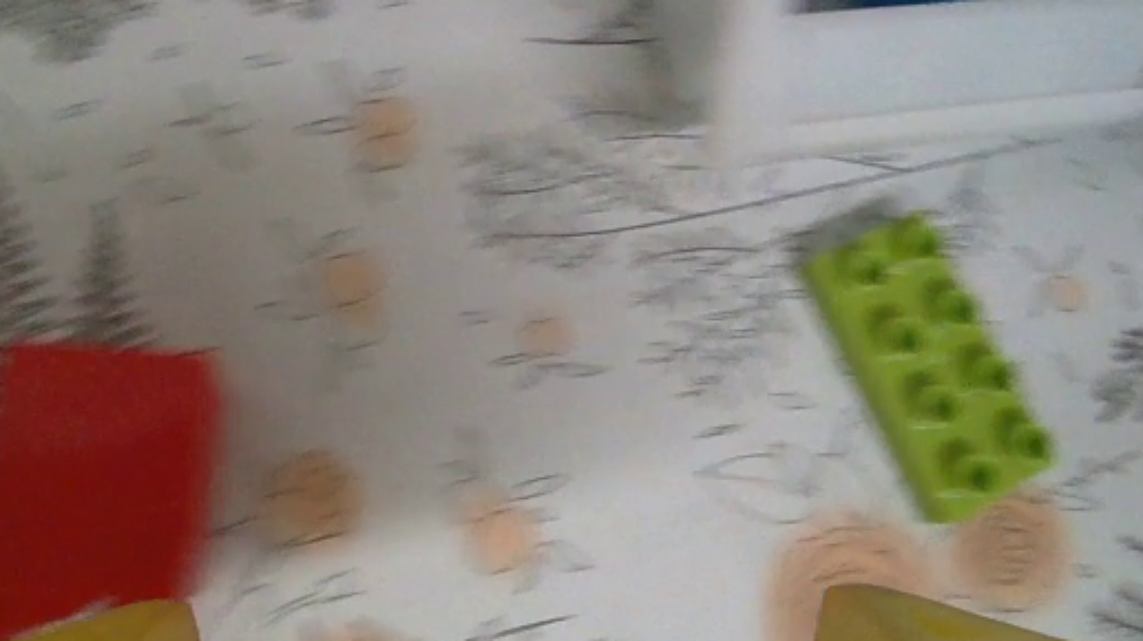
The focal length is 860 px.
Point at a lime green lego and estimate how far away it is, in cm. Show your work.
Pixel: (938, 385)
Edges: (864, 237), (999, 496)
Size in pixels = √((999 - 864)² + (496 - 237)²) = 292 px
Actual size ≈ 6.1 cm
Distance from the camera = focal length · actual size / size in pixels = 860 · 6.1 / 292 = 18.0 cm
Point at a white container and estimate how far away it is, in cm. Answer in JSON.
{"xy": [1075, 34], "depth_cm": 17.1}
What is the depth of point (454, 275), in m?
0.181
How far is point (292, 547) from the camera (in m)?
0.163
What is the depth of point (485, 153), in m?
0.189
